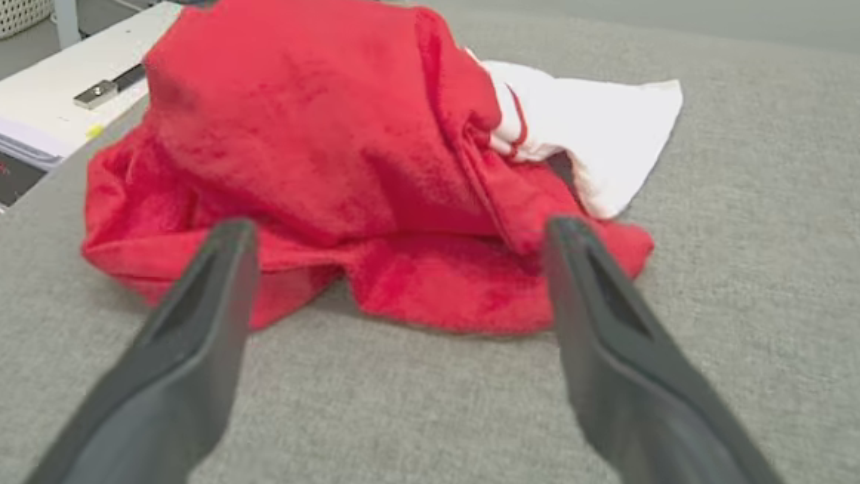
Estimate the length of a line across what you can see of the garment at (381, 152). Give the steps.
Real span ~ 10.9 cm
Endpoints: (351, 294), (413, 7)
Span in pixels = sqrt((413 - 351)**2 + (294 - 7)**2) = 294 px
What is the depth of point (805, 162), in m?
0.309
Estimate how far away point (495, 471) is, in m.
0.208
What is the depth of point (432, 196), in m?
0.235
